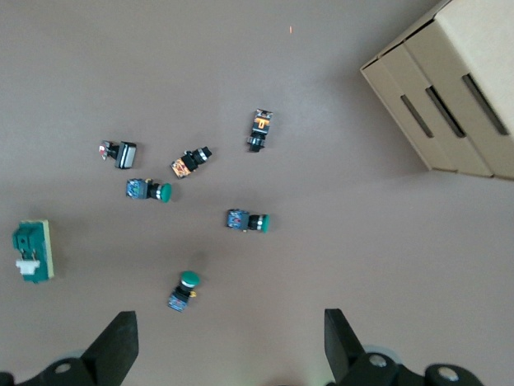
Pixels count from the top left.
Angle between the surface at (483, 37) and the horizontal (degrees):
1
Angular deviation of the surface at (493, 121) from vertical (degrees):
0
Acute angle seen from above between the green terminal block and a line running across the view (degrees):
90
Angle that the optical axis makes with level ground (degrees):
81
